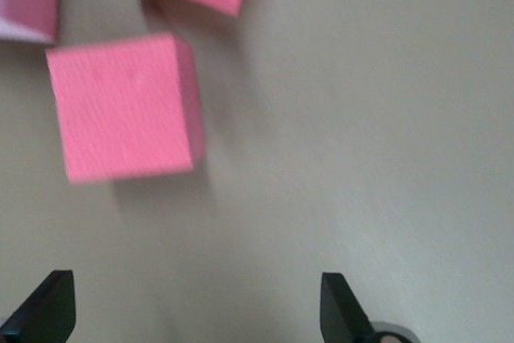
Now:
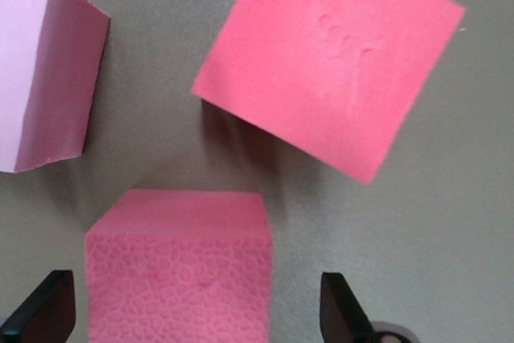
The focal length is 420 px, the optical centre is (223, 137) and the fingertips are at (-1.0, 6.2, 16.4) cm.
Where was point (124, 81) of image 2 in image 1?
out of view
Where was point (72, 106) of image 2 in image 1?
out of view
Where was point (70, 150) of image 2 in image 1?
[44, 31]
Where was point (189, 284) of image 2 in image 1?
[122, 78]
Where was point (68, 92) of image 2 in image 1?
out of view
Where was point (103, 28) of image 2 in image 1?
out of view
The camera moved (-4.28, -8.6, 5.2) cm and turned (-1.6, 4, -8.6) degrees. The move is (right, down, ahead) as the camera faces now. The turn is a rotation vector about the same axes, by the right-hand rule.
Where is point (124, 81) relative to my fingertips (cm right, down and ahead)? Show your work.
Same point in image 1: out of view, so can't triangulate
Depth by eye ≈ 18.4 cm
Right of the camera = (x - centre x) * depth / focal length = (124 - 223) * 18.4 / 420 = -4.3 cm
Down from the camera = (y - centre y) * depth / focal length = (81 - 137) * 18.4 / 420 = -2.5 cm
Offset = (right, down, depth) - fingertips = (-4.3, -2.5, 18.4) - (-1.0, 6.2, 16.4) = (-3.3, -8.7, 2.0) cm
Between the fingers? no
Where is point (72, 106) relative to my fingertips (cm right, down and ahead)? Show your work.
Same point in image 1: out of view, so can't triangulate
Depth by eye ≈ 16.0 cm
Right of the camera = (x - centre x) * depth / focal length = (72 - 223) * 16.0 / 420 = -5.8 cm
Down from the camera = (y - centre y) * depth / focal length = (106 - 137) * 16.0 / 420 = -1.2 cm
Offset = (right, down, depth) - fingertips = (-5.8, -1.2, 16.0) - (-1.0, 6.2, 16.4) = (-4.8, -7.4, -0.4) cm
Between the fingers? no
